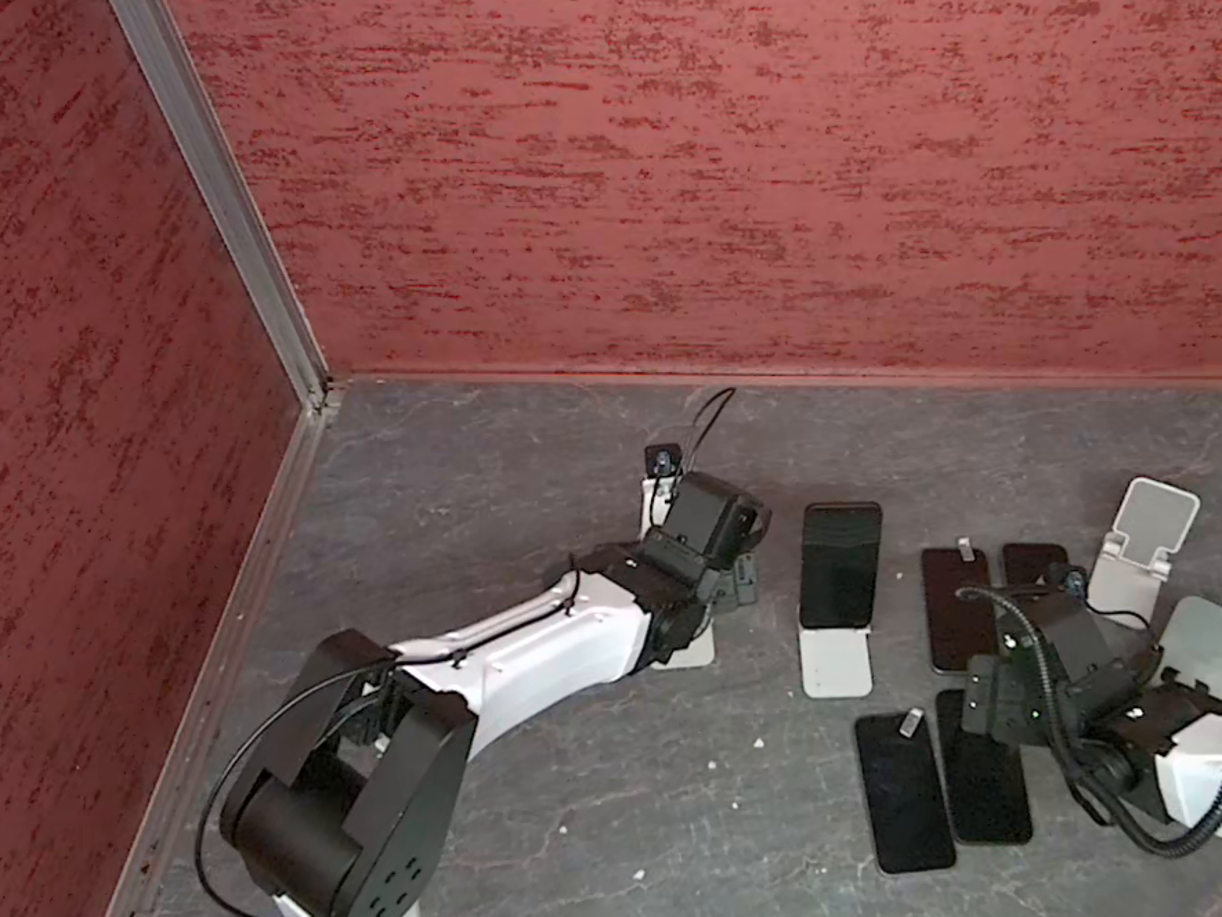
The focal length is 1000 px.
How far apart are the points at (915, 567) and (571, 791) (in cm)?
41.7
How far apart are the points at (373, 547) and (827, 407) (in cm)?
54.1
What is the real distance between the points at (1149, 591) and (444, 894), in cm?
73.9
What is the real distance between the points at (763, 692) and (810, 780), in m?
0.100
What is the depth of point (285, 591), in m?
1.045
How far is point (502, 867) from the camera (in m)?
0.867
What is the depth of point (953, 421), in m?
1.203
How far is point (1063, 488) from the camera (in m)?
1.143
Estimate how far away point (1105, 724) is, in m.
0.653
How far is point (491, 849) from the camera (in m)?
0.871
